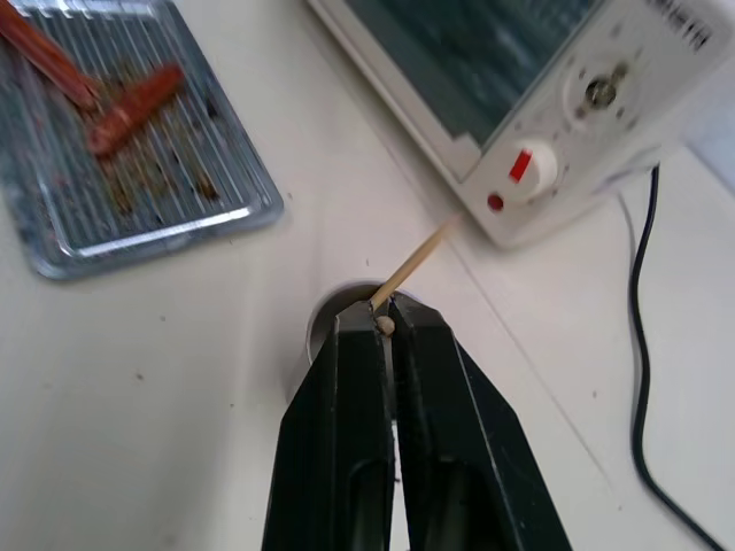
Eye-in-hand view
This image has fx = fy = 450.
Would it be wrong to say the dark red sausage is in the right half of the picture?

yes

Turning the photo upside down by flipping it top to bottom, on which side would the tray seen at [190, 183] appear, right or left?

left

